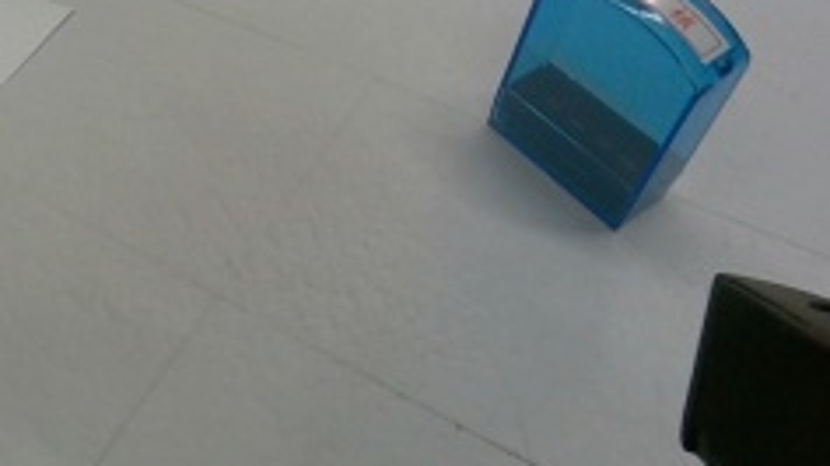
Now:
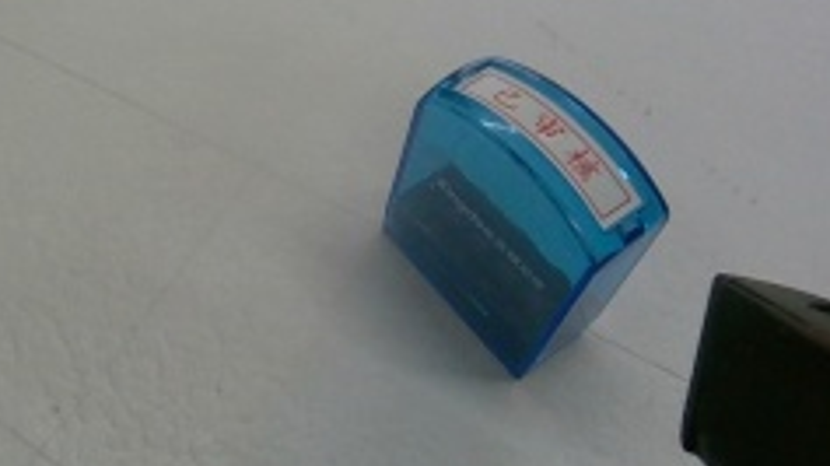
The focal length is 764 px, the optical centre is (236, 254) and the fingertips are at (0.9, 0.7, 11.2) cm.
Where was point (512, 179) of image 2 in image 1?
[624, 35]
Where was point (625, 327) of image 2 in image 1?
[701, 191]
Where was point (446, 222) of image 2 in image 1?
[550, 102]
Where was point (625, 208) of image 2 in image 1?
[718, 50]
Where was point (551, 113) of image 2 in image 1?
out of view
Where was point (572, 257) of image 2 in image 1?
[675, 93]
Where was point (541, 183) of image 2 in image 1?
[652, 32]
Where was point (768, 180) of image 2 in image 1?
[805, 80]
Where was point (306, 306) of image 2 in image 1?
[430, 181]
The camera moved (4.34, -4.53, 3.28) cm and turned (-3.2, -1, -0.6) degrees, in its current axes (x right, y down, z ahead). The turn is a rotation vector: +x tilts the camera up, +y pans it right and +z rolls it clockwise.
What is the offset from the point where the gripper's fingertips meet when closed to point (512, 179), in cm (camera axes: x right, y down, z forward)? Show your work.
In image 1: (624, 35)
Lens distortion: small
Corrected for the turn = (624, 35) rotated by (3.2, 1, 0.6) degrees = (651, -10)
Disparity in y = -10 - 179 = -189 px
Pixels from centre = -10 - 254 = -264 px
Depth = (focal length * move down - pixels from centre * move ahead) / disparity = (764 * (-4.53) - (-264) * 3.28) / (-189) = (-3460.92 - (-865.92)) / (-189) = -2595 / (-189) = 13.7 cm
Right of the camera = (x - centre x) * depth / focal length = (512 - 236) * 13.7 / 764 = 4.9 cm
Down from the camera = (y - centre y) * depth / focal length = (179 - 254) * 13.7 / 764 = -1.3 cm
From the fingertips = (right, down, depth) - fingertips = (4.9, -1.3, 13.7) - (0.9, 0.7, 11.2) = (4.0, -2.0, 2.5) cm
Between the fingers? no
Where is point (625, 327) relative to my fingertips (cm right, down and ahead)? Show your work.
In image 1: (701, 191)
Lens distortion: small
Corrected for the turn = (701, 191) rotated by (3.2, 1, 0.6) degrees = (723, 152)
Disparity in y = 152 - 327 = -175 px
Pixels from centre = 152 - 254 = -102 px
Depth = (focal length * move down - pixels from centre * move ahead) / disparity = (764 * (-4.53) - (-102) * 3.28) / (-175) = (-3460.92 - (-334.56)) / (-175) = -3126.36 / (-175) = 17.9 cm
Right of the camera = (x - centre x) * depth / focal length = (625 - 236) * 17.9 / 764 = 9.1 cm
Down from the camera = (y - centre y) * depth / focal length = (327 - 254) * 17.9 / 764 = 1.7 cm
From the fingertips = (right, down, depth) - fingertips = (9.1, 1.7, 17.9) - (0.9, 0.7, 11.2) = (8.2, 1.0, 6.7) cm
Between the fingers? no
